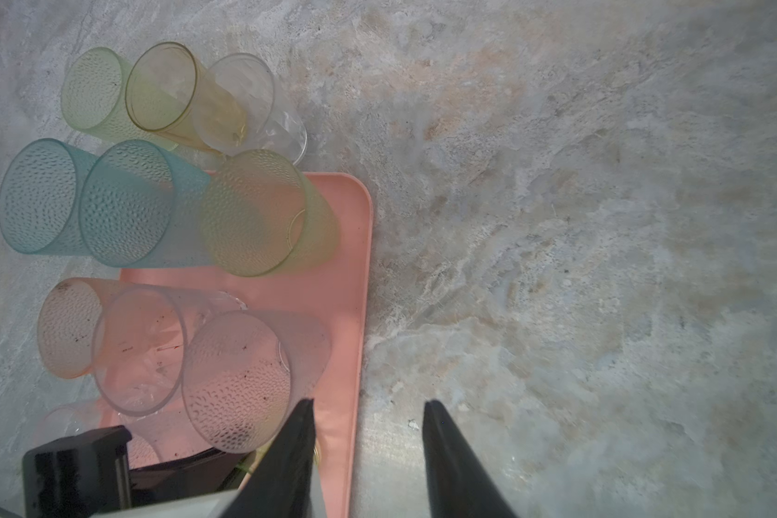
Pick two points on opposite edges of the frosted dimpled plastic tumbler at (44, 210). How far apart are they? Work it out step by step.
Actual span: about 7.9 cm
Endpoints: (41, 254), (50, 139)
Apparent span = sqrt((50 - 41)^2 + (254 - 139)^2) = 115 px
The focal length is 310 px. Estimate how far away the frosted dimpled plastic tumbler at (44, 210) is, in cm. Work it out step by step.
Distance from the camera = focal length * actual span / apparent span = 310 * 7.9 / 115 = 21.3 cm
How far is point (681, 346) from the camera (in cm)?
21.9
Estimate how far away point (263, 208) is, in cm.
19.9
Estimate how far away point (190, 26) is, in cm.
36.4
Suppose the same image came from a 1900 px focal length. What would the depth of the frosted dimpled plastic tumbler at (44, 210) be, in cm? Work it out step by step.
Distance from the camera = focal length * actual span / apparent span = 1900 * 7.9 / 115 = 130.5 cm
